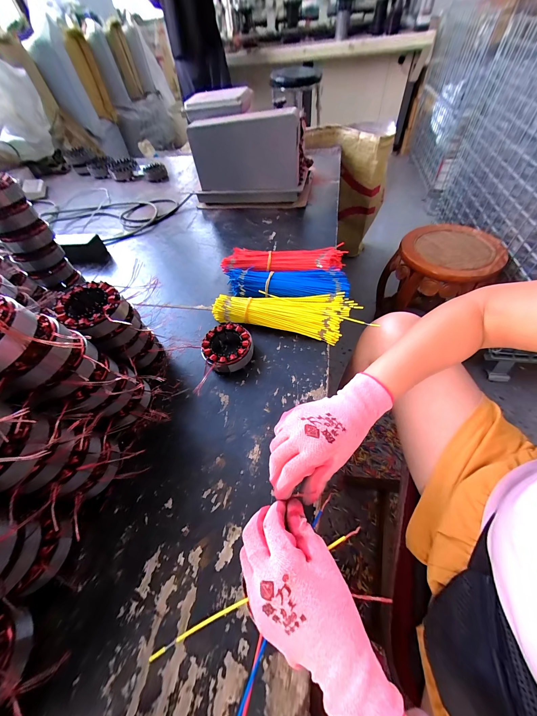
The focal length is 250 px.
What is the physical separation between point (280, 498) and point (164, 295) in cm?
50.0

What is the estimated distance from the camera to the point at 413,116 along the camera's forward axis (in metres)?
1.835

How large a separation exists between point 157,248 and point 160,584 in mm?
717

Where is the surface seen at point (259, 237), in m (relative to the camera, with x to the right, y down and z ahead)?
(-0.025, -0.323, 0.677)

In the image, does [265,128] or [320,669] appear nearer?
[320,669]

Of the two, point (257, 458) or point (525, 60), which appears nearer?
point (257, 458)

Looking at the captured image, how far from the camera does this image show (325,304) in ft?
1.514

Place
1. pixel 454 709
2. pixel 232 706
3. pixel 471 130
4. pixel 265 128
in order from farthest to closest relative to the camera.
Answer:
1. pixel 471 130
2. pixel 265 128
3. pixel 454 709
4. pixel 232 706

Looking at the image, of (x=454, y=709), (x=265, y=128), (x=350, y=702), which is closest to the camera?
(x=350, y=702)

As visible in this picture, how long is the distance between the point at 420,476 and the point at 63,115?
2.175 metres

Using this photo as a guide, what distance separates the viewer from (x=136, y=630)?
0.268 meters

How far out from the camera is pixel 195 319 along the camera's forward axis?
1.722 ft

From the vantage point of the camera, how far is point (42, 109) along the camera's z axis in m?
1.192

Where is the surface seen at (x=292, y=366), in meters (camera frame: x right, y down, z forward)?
(0.042, 0.015, 0.432)

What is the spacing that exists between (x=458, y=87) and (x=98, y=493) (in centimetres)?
216.5

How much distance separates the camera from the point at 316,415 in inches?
10.87

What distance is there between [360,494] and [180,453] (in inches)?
26.43

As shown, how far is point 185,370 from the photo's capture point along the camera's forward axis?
0.452m

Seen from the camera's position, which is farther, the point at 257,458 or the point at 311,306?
the point at 311,306

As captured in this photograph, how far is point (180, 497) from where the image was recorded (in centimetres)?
33.7

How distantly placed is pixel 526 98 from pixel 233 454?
1312mm

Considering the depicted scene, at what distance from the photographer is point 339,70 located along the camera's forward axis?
1.769m

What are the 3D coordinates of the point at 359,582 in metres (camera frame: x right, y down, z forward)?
(0.242, 0.599, 0.671)
